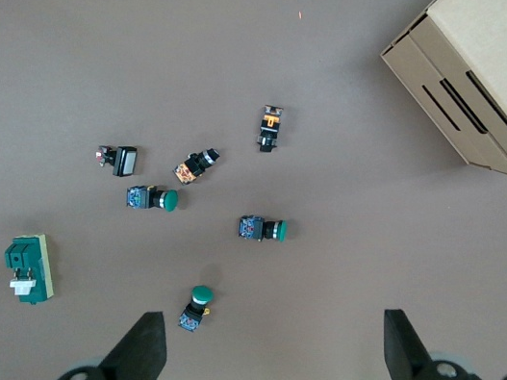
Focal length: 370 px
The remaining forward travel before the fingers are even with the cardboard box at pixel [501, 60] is 8.9 in.
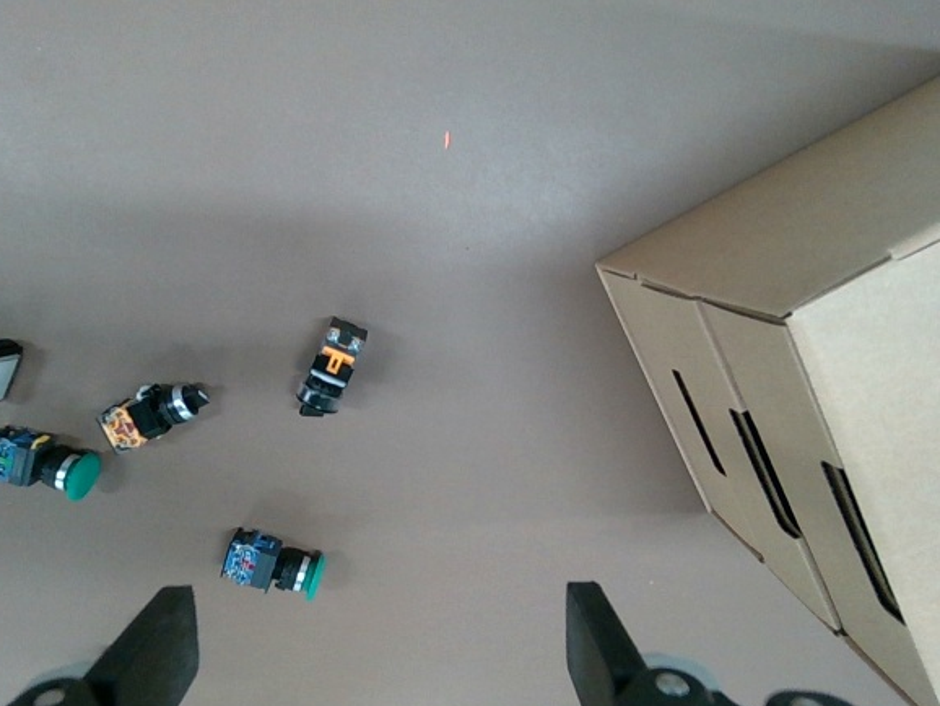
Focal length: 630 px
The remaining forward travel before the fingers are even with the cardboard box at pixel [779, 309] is 3.7 in.
